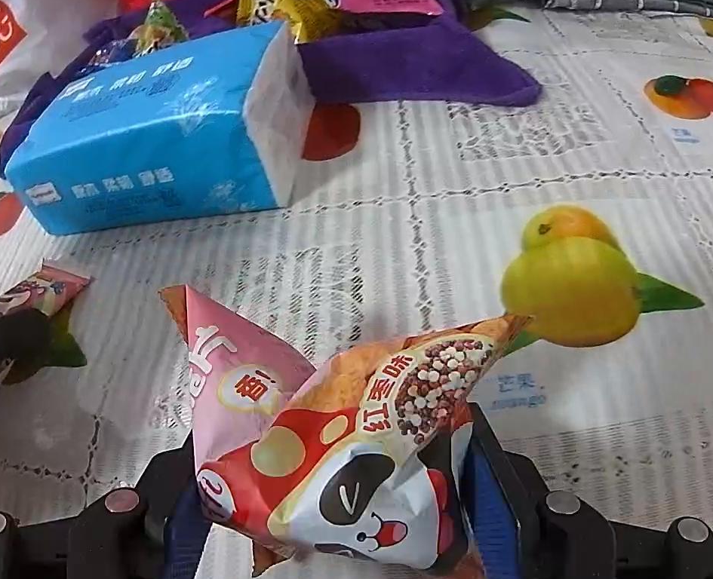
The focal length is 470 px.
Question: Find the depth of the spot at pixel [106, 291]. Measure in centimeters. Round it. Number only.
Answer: 20

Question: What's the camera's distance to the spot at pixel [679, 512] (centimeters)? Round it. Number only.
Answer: 10

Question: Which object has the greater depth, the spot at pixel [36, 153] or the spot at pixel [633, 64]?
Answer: spot at pixel [633, 64]

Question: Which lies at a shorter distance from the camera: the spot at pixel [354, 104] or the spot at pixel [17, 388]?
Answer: spot at pixel [17, 388]

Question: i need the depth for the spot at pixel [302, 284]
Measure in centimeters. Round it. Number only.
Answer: 18

